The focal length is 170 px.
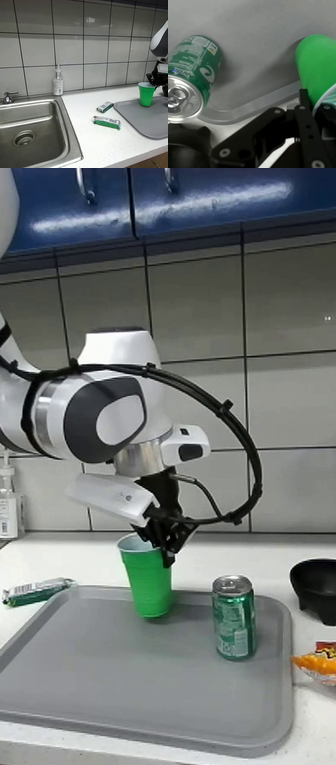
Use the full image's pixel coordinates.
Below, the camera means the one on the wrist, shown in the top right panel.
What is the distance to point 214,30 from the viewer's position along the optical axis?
23.1cm

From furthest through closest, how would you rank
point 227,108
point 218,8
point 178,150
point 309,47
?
1. point 178,150
2. point 227,108
3. point 218,8
4. point 309,47

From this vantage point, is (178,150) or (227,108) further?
(178,150)

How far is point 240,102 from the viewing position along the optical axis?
301 mm

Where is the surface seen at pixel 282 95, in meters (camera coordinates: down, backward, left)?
(0.019, -0.279, -0.051)

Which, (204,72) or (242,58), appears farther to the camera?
(242,58)

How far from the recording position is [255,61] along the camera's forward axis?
255 mm

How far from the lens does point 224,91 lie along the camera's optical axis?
0.948ft

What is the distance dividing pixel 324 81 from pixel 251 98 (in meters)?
0.18

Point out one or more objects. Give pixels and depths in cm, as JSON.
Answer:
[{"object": "green plastic cup", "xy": [328, 63], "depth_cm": 13.9}]

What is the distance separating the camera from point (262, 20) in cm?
22.1

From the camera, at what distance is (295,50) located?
243 mm

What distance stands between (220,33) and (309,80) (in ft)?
0.46

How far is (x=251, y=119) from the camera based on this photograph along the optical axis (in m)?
0.33

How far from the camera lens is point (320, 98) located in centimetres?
12.3

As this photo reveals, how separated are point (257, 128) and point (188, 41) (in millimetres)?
153

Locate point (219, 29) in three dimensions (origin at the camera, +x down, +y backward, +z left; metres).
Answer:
(-0.072, -0.230, 0.042)

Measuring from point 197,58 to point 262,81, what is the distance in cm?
12.0
